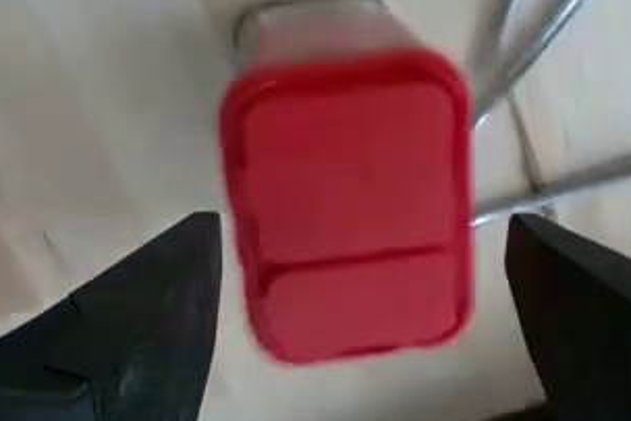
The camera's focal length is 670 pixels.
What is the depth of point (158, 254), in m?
0.09
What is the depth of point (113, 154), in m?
0.21
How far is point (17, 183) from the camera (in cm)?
21.2
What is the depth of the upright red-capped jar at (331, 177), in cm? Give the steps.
Actual span ≈ 4.6 cm
Endpoints: (226, 184), (469, 168)
Apparent span = sqrt((469 - 226)^2 + (184 - 168)^2) = 244 px
Distance from the camera = focal length * actual span / apparent span = 670 * 4.6 / 244 = 12.6 cm
